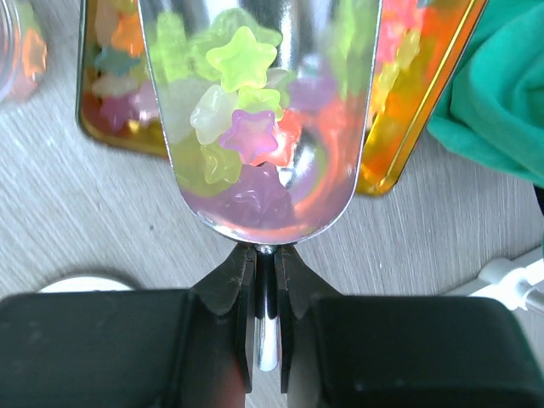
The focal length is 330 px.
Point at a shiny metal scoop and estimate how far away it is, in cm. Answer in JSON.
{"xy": [265, 161], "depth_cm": 9.2}
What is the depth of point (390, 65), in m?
0.195
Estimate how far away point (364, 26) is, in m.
0.076
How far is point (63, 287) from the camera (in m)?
0.219
